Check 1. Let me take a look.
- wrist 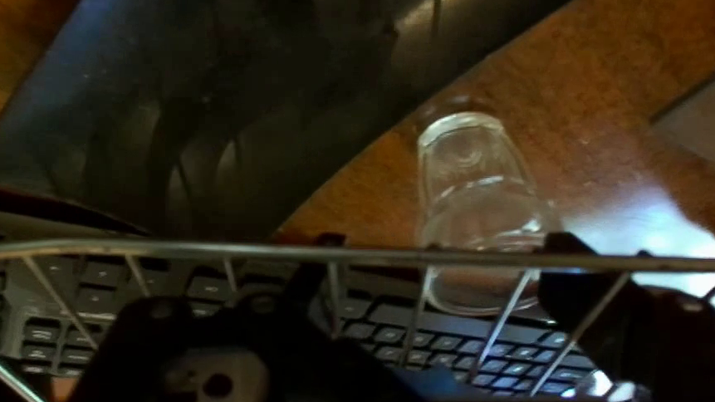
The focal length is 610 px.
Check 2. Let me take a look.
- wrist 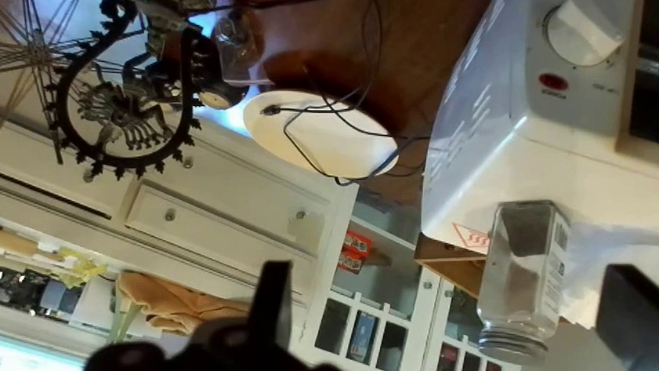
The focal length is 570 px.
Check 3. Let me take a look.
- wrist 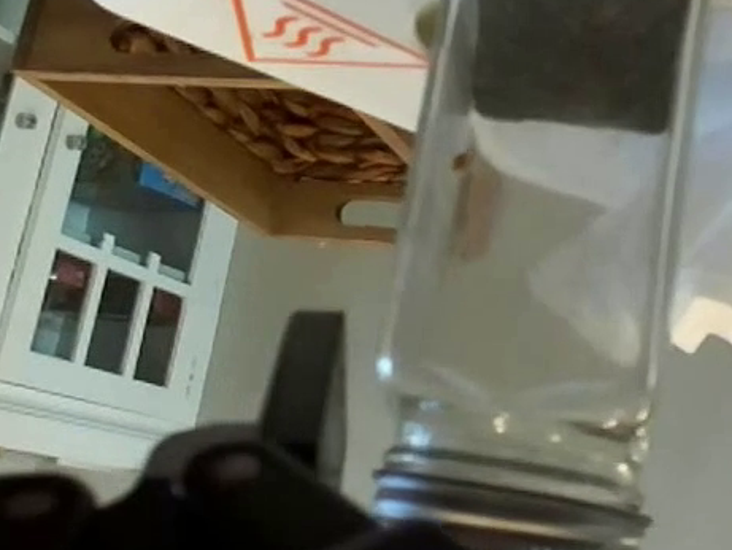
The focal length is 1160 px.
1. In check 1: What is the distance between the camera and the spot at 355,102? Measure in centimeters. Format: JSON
{"estimate_cm": 19.0}
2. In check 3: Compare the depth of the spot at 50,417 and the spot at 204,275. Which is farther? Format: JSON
{"estimate": "spot at 204,275"}
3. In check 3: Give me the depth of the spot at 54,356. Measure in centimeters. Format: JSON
{"estimate_cm": 208.4}
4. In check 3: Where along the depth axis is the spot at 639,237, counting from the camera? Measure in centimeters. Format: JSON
{"estimate_cm": 18.0}
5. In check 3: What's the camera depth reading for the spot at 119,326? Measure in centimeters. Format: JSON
{"estimate_cm": 221.6}
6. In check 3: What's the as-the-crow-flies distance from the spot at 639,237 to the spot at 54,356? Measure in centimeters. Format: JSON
{"estimate_cm": 199.8}
